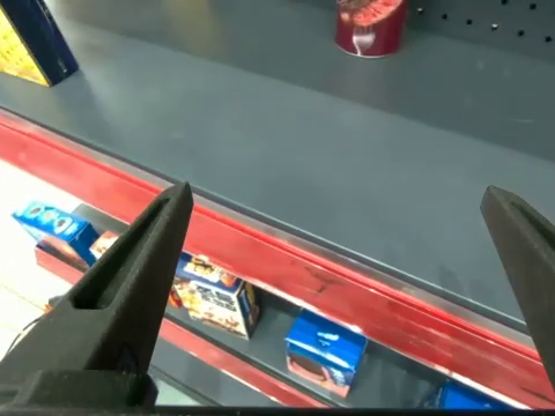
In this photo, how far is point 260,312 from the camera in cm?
62.4

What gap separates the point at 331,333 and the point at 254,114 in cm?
30.7

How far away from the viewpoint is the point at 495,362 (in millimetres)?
233

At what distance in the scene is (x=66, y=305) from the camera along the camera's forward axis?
0.08 meters

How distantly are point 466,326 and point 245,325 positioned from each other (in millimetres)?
391

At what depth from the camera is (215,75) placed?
36.9cm

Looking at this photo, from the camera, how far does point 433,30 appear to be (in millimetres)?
398

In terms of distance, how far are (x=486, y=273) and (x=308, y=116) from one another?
192 millimetres

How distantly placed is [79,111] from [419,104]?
302 mm

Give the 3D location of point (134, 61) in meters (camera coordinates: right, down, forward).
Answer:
(-0.141, -0.145, 0.386)

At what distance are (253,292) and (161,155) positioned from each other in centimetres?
31.9

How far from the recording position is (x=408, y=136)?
0.32 metres

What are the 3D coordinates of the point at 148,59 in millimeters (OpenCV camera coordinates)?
(-128, -149, 388)

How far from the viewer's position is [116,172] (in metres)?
0.30

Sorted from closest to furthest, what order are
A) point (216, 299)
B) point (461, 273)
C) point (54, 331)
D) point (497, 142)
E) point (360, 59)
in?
point (54, 331) → point (461, 273) → point (497, 142) → point (360, 59) → point (216, 299)

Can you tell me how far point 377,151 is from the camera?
30.6 centimetres

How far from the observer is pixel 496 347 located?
0.23 metres

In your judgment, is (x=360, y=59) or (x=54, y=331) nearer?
(x=54, y=331)

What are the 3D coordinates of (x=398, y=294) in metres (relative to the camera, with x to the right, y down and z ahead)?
(0.079, 0.057, 0.242)

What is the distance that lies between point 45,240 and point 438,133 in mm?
682

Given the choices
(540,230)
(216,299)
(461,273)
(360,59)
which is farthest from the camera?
(216,299)

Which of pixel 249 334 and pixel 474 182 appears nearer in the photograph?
pixel 474 182
